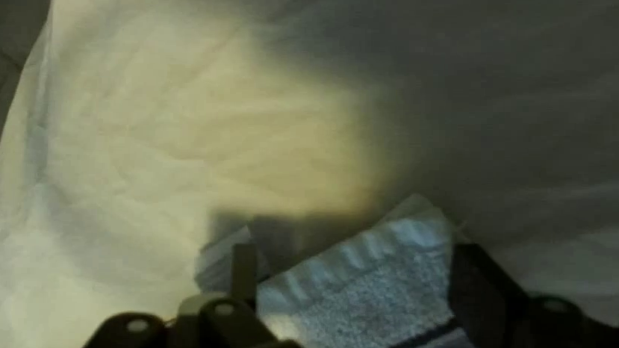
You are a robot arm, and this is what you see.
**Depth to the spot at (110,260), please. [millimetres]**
Maybe 210 millimetres.

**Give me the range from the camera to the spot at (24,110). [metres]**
Depth: 0.224 metres.

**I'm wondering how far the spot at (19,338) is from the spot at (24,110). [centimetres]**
Estimated: 10.7 centimetres.

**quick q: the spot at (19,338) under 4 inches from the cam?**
no

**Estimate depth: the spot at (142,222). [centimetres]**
The spot at (142,222) sits about 20.3 centimetres away.

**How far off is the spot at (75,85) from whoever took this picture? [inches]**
That's 8.0 inches.

